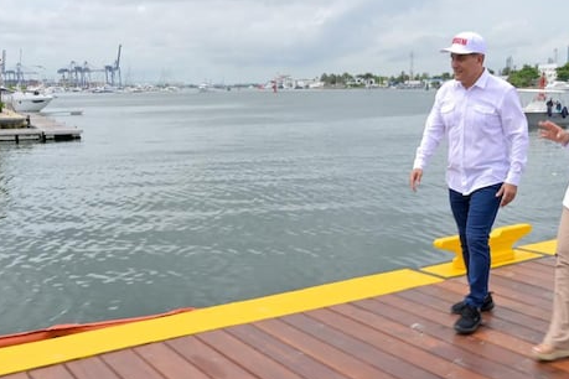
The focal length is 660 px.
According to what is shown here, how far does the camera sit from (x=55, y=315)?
366 inches

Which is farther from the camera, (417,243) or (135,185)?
(135,185)

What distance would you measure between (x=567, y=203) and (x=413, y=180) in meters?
1.15

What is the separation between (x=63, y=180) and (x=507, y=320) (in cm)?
2027

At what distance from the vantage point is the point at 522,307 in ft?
14.4

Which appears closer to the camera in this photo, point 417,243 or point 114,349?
point 114,349

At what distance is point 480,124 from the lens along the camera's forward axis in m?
4.11

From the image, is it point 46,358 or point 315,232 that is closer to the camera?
point 46,358

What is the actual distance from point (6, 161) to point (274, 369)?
86.7 ft

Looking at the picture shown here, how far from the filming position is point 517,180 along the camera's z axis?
12.9 feet

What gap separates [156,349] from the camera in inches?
146

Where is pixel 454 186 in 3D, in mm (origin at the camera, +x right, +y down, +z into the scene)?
(1092, -17, 4264)

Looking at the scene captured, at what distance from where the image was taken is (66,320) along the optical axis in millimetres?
9090

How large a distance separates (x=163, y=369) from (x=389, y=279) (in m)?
2.19

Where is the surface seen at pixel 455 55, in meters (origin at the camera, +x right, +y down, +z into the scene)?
(1.03, -0.80, 4.05)

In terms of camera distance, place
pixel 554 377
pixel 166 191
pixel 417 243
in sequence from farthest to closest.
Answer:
pixel 166 191, pixel 417 243, pixel 554 377

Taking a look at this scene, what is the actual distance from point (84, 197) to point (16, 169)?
7.67 meters

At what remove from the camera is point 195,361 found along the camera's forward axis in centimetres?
354

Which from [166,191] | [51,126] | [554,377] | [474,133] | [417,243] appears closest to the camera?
[554,377]

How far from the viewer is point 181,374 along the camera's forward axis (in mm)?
3365

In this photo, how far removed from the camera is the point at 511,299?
4.59 metres

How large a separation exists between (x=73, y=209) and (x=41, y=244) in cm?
388

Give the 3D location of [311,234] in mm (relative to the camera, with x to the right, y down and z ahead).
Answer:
(582, 972, 14053)
